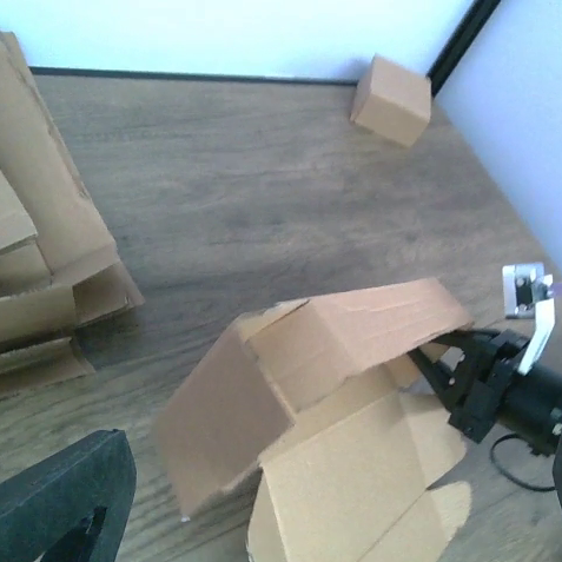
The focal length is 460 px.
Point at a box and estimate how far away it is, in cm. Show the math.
Pixel: (392, 94)
Edges: (358, 85), (429, 118)
Size in the image = √((429 - 358)² + (118 - 85)²) = 78 px
Physical size ≈ 12.3 cm
Distance = focal length · physical size / size in the image = 460 · 12.3 / 78 = 72.5 cm
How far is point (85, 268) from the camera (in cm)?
37.7
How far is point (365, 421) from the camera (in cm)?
36.6
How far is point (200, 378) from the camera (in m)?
0.21
